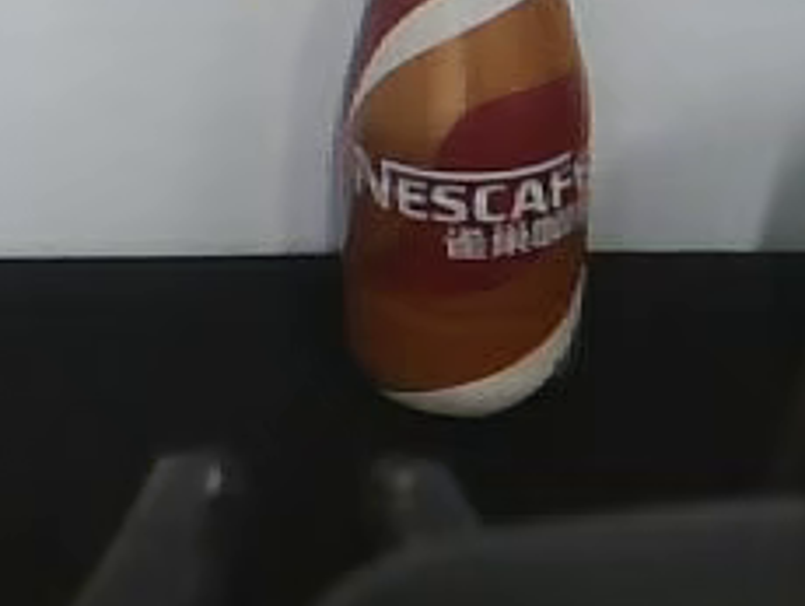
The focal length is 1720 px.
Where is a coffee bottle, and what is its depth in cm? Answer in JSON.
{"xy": [467, 61], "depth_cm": 36.9}
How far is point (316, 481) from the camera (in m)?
0.372
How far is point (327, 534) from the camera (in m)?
0.356
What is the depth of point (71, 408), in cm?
40.3
